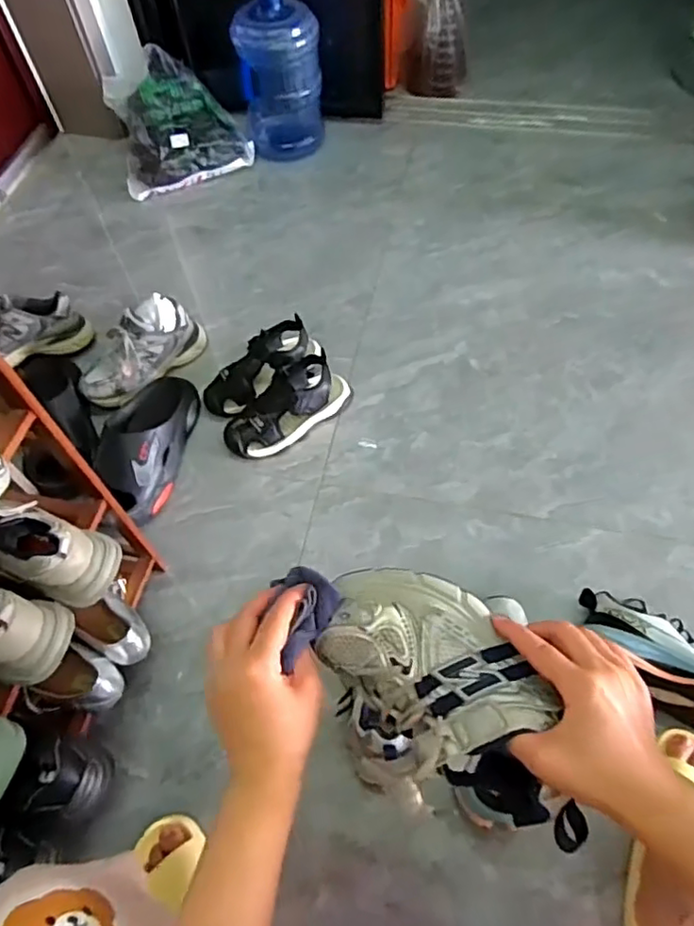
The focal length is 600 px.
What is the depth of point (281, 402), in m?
1.007
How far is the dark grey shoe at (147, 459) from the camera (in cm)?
101.6
